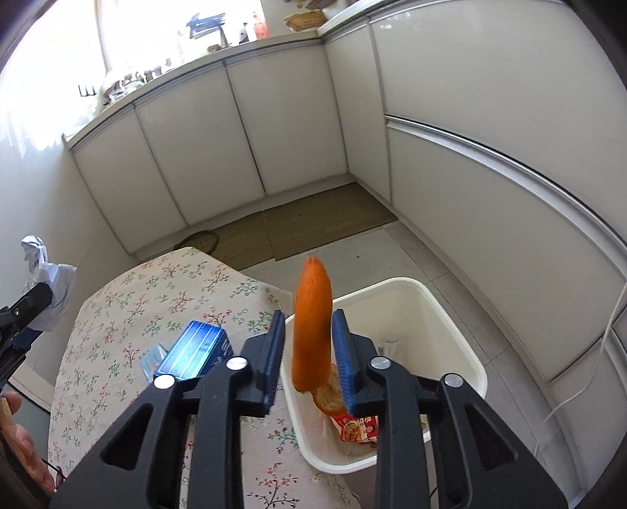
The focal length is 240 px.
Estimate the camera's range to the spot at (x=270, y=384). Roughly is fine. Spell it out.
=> seven centimetres
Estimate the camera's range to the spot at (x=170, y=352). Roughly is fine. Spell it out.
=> twenty-five centimetres
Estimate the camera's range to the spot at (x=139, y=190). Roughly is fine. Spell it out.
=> eighty-five centimetres
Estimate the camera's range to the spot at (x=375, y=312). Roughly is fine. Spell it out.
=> thirty-five centimetres
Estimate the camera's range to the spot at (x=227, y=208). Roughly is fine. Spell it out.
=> one hundred five centimetres
